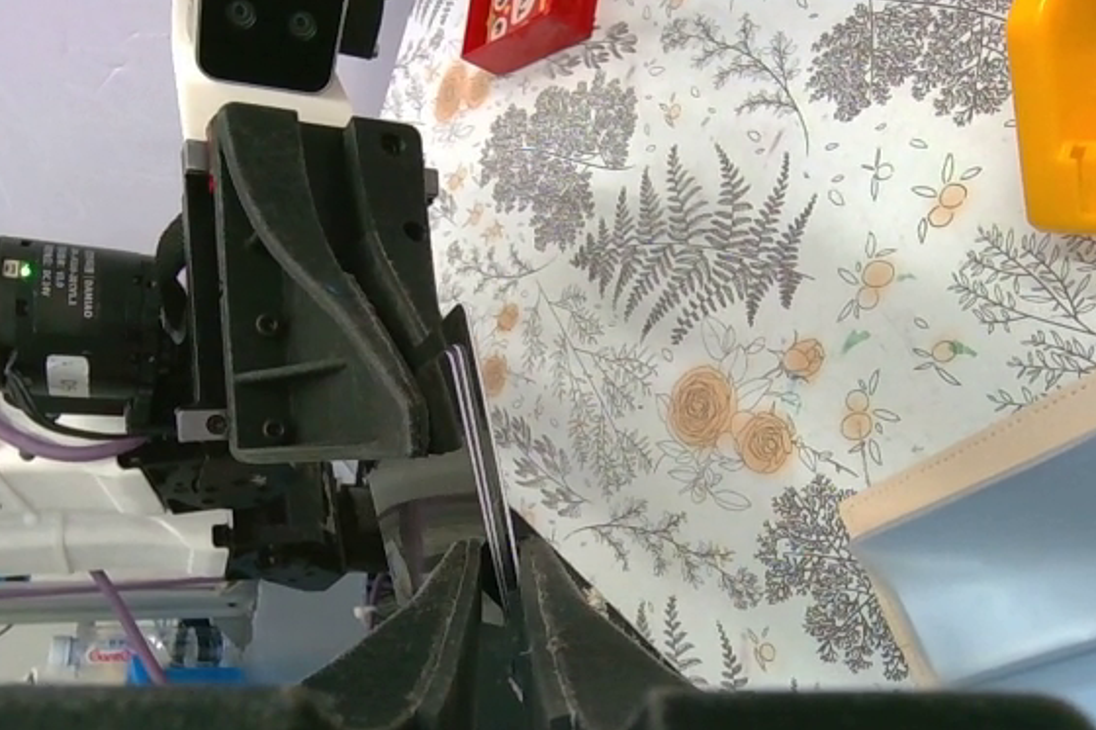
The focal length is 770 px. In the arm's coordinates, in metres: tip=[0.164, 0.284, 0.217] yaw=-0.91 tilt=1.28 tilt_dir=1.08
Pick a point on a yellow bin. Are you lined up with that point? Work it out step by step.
Yellow bin: at (1069, 26)
Where the gripper would land if it went straight down: (500, 558)
Error right in the picture: about 0.070 m
Error up in the picture: about 0.139 m
Picture right, in the arm's axes = (cos(yaw), sin(yaw)) = (cos(-0.91), sin(-0.91)) = (0.614, -0.790)
Picture up, in the arm's axes = (-sin(yaw), cos(yaw)) = (0.790, 0.614)
Move = error right * picture right + error up * picture up = 0.070 * (0.614, -0.790) + 0.139 * (0.790, 0.614) = (0.153, 0.030) m
Target = tip + move = (0.164, 0.284) + (0.153, 0.030) = (0.317, 0.314) m
Distance to move = sqrt(0.153^2 + 0.030^2) = 0.156 m
Lined up (within 0.02 m)? 0.156 >= 0.02, so no
